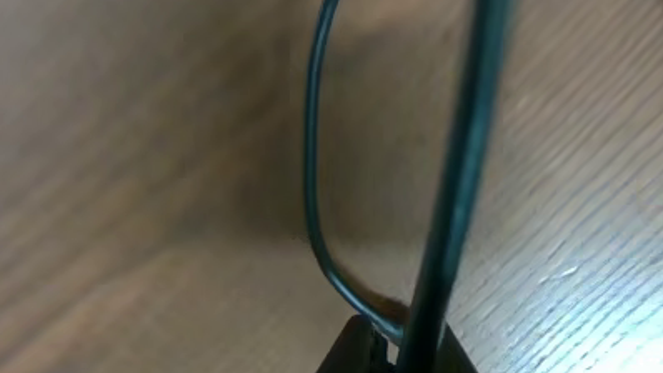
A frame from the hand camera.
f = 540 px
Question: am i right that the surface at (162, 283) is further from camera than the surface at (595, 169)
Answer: yep

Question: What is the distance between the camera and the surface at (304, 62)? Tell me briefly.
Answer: I'd say 8 inches.

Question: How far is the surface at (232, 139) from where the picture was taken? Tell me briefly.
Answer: Estimated at 8 inches.

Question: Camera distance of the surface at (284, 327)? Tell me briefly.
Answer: Somewhere near 8 inches.

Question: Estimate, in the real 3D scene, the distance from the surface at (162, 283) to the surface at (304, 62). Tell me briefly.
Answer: Around 4 inches.

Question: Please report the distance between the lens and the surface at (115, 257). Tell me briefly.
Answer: Somewhere near 9 inches.

